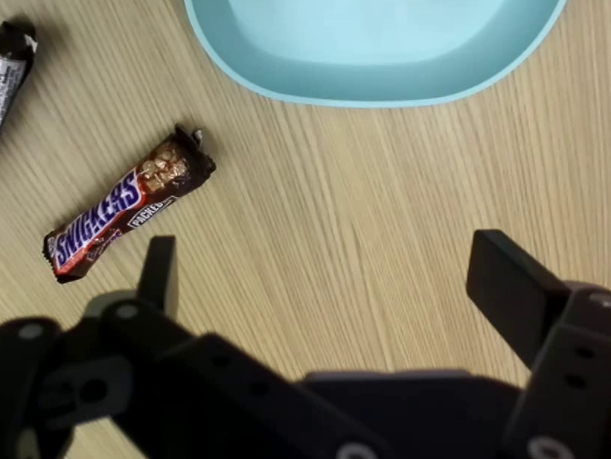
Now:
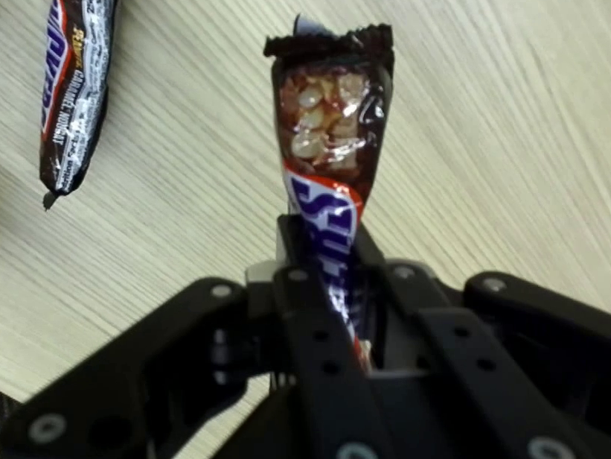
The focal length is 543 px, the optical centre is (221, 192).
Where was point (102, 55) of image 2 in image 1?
out of view
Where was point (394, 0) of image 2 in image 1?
[255, 159]
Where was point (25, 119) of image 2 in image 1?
out of view
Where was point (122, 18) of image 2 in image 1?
[29, 92]
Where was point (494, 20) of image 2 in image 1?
[329, 202]
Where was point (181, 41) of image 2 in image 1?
[74, 127]
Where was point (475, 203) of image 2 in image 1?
[282, 333]
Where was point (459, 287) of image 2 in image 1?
hidden
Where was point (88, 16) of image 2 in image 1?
out of view
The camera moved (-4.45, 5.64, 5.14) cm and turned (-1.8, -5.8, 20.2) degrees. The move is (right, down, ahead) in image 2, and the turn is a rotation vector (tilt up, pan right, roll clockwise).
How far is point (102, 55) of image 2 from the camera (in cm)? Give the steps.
Same point in image 1: out of view, so can't triangulate
Estimated depth ≈ 25.7 cm
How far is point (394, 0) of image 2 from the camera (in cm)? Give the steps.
Same point in image 1: (255, 159)
Lens distortion: small
Corrected for the turn = (255, 159) rotated by (1.8, 5.8, -20.2) degrees = (293, 122)
Parallax in y = 122 − 0 = 122 px
Pixels from centre = 122 − 192 = -70 px
Depth = (focal length × move down − pixels from centre × move ahead) ÷ parallax = (543 × 5.64 − (-70) × 5.14) ÷ 122 = (3062.52 − (-359.8)) ÷ 122 = 3422.32 ÷ 122 = 28.1 cm
